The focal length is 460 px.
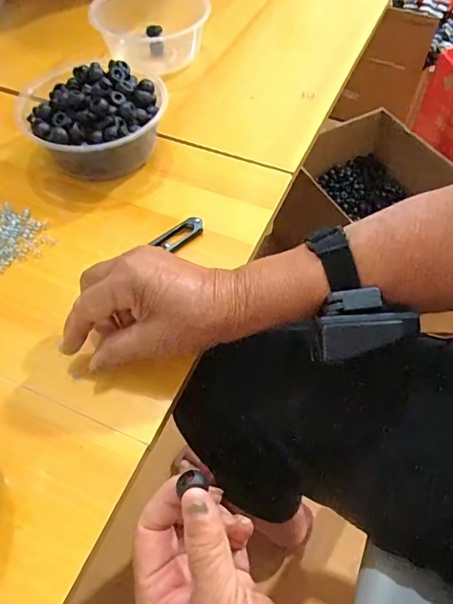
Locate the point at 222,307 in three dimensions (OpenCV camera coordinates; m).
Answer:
(-0.003, 0.004, 0.300)

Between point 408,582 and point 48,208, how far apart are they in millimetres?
447

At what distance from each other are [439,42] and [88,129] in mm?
1010

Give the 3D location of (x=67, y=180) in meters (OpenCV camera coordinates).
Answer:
(-0.159, -0.121, 0.455)

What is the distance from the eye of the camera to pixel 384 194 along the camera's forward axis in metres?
0.966

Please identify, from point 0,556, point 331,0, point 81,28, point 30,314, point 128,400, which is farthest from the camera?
point 331,0

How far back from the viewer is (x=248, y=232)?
41.9 cm

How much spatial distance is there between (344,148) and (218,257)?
26.70 inches

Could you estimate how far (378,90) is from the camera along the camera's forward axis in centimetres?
118.7

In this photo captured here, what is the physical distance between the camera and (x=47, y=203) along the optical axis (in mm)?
435

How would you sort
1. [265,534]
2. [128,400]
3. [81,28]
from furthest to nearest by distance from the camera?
[265,534], [81,28], [128,400]

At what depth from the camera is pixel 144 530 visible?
0.848 ft

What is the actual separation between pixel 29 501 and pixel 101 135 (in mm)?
301

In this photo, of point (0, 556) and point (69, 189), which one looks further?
point (69, 189)

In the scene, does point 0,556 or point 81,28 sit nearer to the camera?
point 0,556

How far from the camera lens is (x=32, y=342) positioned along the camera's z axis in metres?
0.357

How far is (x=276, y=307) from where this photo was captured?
0.303 meters

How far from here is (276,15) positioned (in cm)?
85.2

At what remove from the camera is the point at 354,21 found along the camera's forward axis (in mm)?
848

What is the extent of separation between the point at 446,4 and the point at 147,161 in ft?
3.294

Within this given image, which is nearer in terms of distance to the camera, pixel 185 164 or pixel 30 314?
pixel 30 314

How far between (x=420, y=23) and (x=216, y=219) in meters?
0.943

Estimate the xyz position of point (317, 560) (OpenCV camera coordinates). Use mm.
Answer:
(143, 406, 716)
